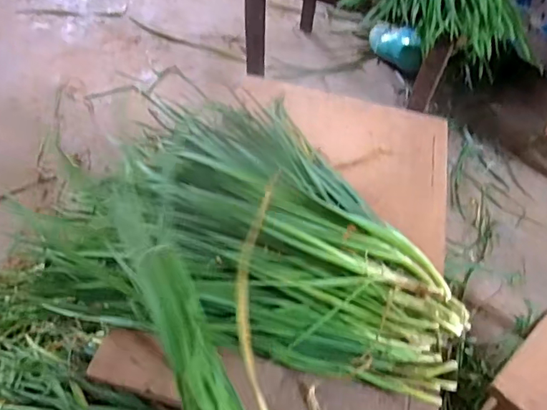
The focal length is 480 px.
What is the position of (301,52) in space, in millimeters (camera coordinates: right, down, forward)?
(92, -490, 1555)

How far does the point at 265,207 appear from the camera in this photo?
540 mm

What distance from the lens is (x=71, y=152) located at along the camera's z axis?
45.99 inches

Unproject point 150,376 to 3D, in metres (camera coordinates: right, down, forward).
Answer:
(-0.124, 0.174, 0.481)

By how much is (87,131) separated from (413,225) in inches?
35.66

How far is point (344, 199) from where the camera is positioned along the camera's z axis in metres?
0.60

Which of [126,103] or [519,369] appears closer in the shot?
[519,369]

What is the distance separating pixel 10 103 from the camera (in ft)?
4.16

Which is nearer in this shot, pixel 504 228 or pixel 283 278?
pixel 283 278

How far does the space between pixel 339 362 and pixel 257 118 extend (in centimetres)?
41.3

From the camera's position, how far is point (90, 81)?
4.488 feet

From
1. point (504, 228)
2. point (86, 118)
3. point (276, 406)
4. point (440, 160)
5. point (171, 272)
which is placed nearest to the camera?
point (171, 272)

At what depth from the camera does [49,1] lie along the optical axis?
162.6 centimetres

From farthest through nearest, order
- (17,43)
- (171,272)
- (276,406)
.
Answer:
(17,43) > (276,406) > (171,272)

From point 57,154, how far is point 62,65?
37.3cm

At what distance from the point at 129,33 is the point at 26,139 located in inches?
21.57

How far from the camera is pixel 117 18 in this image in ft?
5.24

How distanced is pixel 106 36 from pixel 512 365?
1.48 meters

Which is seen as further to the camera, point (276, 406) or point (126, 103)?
point (126, 103)

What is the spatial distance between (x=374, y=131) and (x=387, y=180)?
0.11m

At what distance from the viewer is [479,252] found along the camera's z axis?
1063mm

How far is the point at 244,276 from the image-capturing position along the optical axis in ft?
1.57

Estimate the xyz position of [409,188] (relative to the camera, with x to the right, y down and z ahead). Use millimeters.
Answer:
(195, -23, 682)
